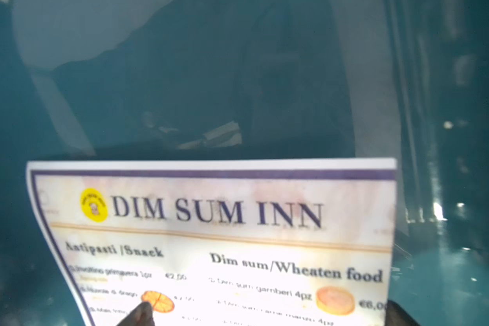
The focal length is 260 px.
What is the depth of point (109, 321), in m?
0.13
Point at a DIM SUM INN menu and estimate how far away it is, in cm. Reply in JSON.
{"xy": [251, 248], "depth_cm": 10.5}
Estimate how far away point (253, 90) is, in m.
0.09
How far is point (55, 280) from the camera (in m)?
0.12
